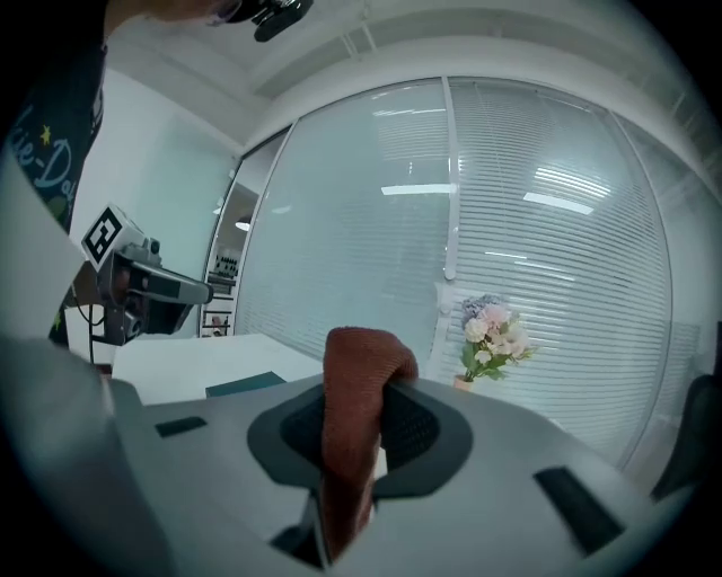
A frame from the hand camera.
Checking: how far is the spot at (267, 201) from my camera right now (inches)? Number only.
37.0
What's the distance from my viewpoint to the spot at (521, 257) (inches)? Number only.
15.7
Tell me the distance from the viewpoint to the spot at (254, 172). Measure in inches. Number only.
65.3
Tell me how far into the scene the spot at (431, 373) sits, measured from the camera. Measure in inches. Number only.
18.1
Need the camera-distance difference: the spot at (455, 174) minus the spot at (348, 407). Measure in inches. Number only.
17.1
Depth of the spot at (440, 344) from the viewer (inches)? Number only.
18.2
